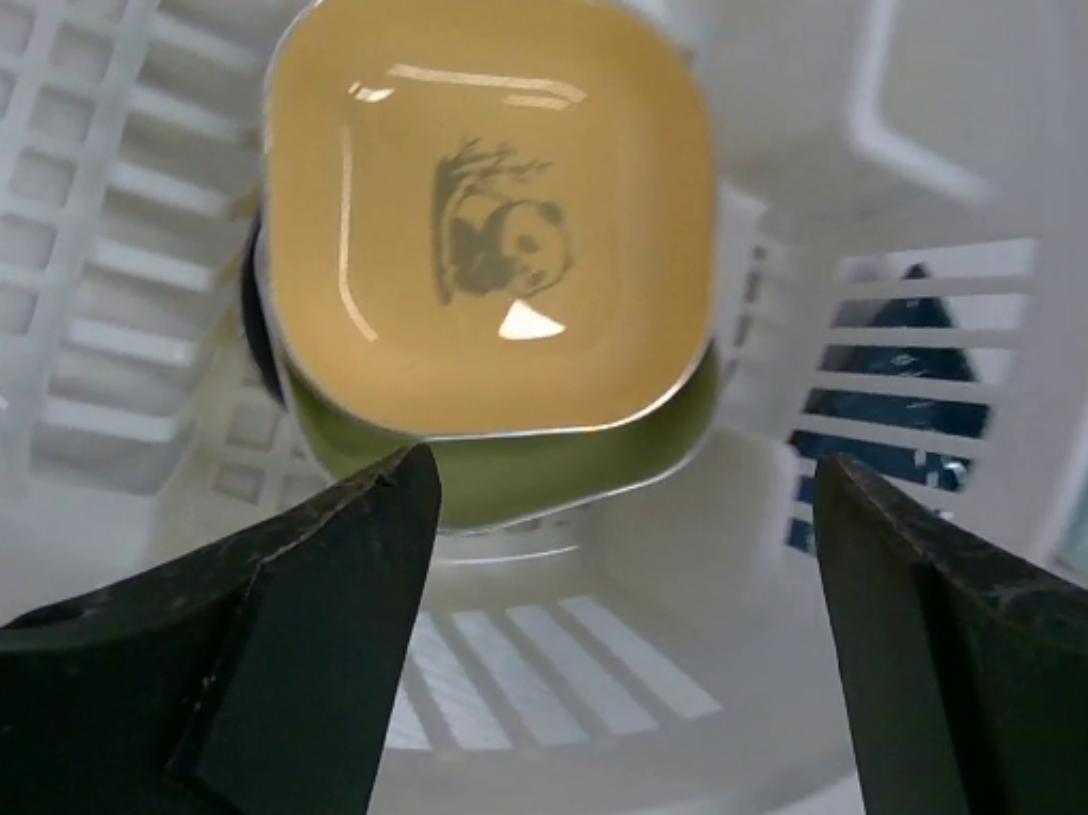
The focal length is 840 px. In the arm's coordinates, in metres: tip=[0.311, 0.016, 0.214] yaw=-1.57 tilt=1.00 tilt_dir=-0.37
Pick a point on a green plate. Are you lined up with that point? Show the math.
Green plate: at (540, 478)
Spot straight below the gripper: (439, 436)
Gap right in the picture ≈ 0.034 m
Gap up in the picture ≈ -0.015 m
Picture right, in the arm's axes = (cos(yaw), sin(yaw)) = (cos(-1.57), sin(-1.57)) = (0.001, -1.000)
Picture up, in the arm's axes = (-sin(yaw), cos(yaw)) = (1.000, 0.001)
Move = gap right × picture right + gap up × picture up = 0.034 × (0.001, -1.000) + (-0.015) × (1.000, 0.001) = (-0.015, -0.034) m
Target = tip + move = (0.311, 0.016) + (-0.015, -0.034) = (0.296, -0.018) m
Distance to move = √((-0.015)² + (-0.034)²) = 0.037 m
Lined up (within 0.02 m)? 0.037 ≥ 0.02, so no
